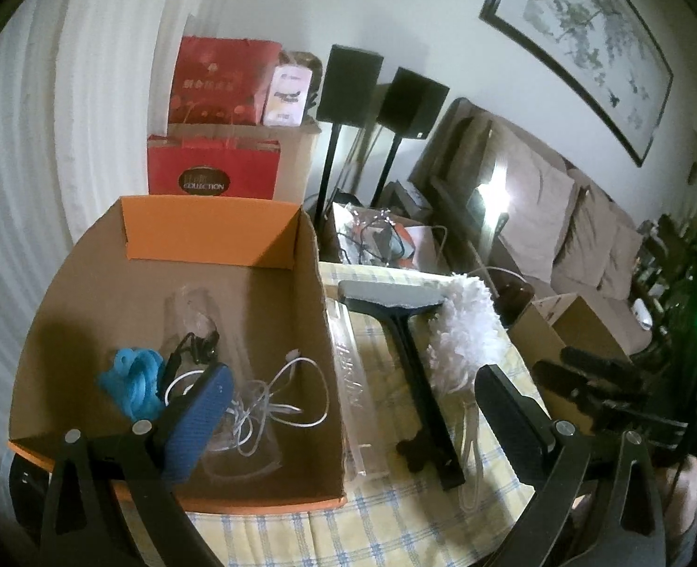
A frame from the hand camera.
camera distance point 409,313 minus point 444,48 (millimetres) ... -416
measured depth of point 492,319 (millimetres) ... 351
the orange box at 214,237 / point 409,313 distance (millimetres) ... 259
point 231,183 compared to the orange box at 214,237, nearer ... orange box at 214,237
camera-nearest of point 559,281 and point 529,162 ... point 529,162
